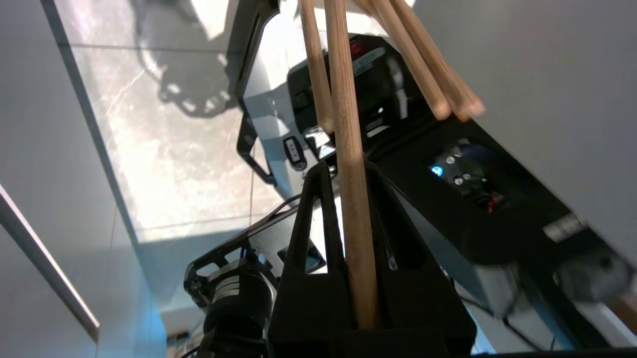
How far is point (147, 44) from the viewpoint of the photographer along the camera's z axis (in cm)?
69.4

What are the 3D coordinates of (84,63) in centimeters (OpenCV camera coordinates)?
(-50.3, -26.3, 68.8)

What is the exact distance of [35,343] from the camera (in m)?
0.381

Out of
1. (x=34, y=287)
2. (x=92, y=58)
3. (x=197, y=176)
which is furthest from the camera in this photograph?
(x=197, y=176)

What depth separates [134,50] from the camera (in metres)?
0.699

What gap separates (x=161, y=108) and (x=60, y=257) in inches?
16.82

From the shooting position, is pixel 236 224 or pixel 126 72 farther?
pixel 236 224

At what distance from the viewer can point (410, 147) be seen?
44.7 centimetres

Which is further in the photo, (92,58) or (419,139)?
(92,58)

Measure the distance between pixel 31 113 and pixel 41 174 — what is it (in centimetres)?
8.2

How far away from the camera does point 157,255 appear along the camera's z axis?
1.113 meters

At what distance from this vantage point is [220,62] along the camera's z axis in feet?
2.456

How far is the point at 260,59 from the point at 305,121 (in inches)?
6.55

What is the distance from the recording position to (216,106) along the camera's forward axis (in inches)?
32.18

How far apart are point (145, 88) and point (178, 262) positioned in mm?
668

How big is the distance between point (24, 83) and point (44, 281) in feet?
0.869

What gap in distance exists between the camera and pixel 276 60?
54.7 centimetres

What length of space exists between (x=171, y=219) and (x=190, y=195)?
120mm

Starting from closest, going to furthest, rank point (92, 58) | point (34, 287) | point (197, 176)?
point (34, 287), point (92, 58), point (197, 176)

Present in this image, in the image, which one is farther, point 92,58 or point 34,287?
point 92,58

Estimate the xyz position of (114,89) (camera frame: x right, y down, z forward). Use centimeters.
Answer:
(-46.8, -22.0, 73.6)

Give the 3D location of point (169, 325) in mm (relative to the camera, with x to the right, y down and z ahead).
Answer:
(-662, 630, 1435)

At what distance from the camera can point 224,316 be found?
1.286 feet
